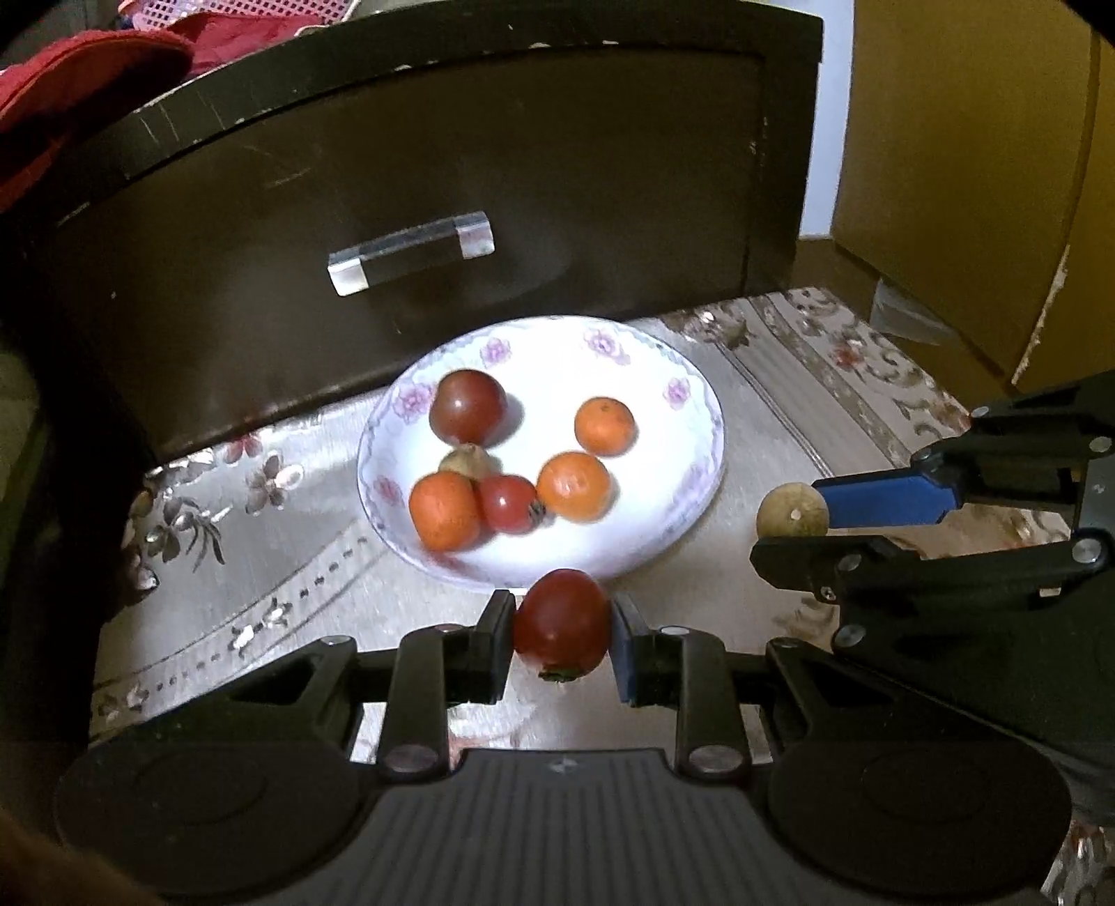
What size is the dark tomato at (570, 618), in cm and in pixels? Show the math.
True size ≈ 3.0 cm
Edges: (526, 663), (601, 589)
Size in pixels = √((601 − 526)² + (663 − 589)²) = 105 px
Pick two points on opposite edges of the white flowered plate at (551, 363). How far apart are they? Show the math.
True size ≈ 17.6 cm
Edges: (358, 477), (723, 428)
Size in pixels = √((723 − 358)² + (477 − 428)²) = 368 px
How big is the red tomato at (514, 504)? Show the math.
True size ≈ 2.7 cm
Edges: (480, 504), (542, 504)
Size in pixels = 542 − 480 = 62 px
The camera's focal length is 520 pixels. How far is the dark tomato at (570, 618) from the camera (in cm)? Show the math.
Depth = focal length × true size ÷ size in pixels = 520 × 3.0 ÷ 105 = 14.9 cm
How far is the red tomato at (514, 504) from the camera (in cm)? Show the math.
Depth = focal length × true size ÷ size in pixels = 520 × 2.7 ÷ 62 = 22.6 cm
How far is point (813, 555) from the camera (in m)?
0.14
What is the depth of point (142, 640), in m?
0.21
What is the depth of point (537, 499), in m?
0.23
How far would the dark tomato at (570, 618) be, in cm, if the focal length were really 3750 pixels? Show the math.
Depth = focal length × true size ÷ size in pixels = 3750 × 3.0 ÷ 105 = 107.1 cm
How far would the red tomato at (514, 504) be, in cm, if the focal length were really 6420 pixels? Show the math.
Depth = focal length × true size ÷ size in pixels = 6420 × 2.7 ÷ 62 = 279.6 cm
